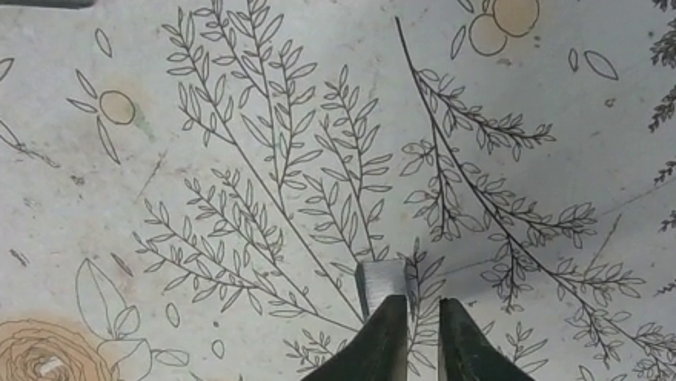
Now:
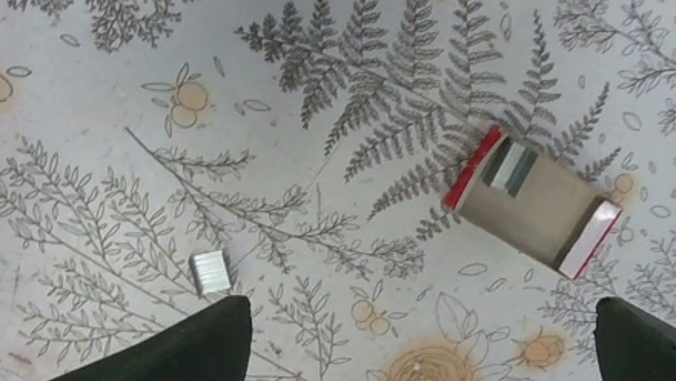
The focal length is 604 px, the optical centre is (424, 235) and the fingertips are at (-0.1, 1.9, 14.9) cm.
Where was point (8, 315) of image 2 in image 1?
[128, 207]
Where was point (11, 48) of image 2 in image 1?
out of view
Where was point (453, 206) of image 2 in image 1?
out of view
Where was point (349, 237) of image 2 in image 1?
[618, 304]
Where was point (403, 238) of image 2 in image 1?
out of view
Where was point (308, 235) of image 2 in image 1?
[564, 277]
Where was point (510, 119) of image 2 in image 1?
out of view
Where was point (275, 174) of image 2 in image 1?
[570, 176]
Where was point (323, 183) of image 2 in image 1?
[628, 218]
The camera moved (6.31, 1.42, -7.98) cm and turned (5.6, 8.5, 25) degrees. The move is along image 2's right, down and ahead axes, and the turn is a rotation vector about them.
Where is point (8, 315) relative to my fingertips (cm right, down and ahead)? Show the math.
Match in image 1: (128, 207)
Lens distortion: small
Corrected for the turn = (128, 207) rotated by (-5.6, -8.5, -25) degrees = (37, 426)
Parallax in y = 426 − 315 = 111 px
Pixels from centre = 426 − 235 = 191 px
Depth = (focal length × move down − pixels from centre × move ahead) ÷ parallax = (604 × 1.42 − 191 × (-7.98)) ÷ 111 = (857.68 − (-1524.18)) ÷ 111 = 2381.86 ÷ 111 = 21.5 cm
Right of the camera ≈ -15.1 cm
Down from the camera ≈ 2.9 cm
From the fingertips = (right, down, depth) − fingertips = (-15.1, 2.9, 21.5) − (-0.1, 1.9, 14.9) = (-15.0, 1.0, 6.6) cm
Between the fingers? no
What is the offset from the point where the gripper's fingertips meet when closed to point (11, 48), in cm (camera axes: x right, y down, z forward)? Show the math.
Match in image 1: out of view, so can't triangulate
Depth ≈ 19.3 cm
Right of the camera ≈ -13.4 cm
Down from the camera ≈ -6.1 cm
From the fingertips = (right, down, depth) − fingertips = (-13.4, -6.1, 19.3) − (-0.1, 1.9, 14.9) = (-13.3, -8.0, 4.4) cm
Between the fingers? no
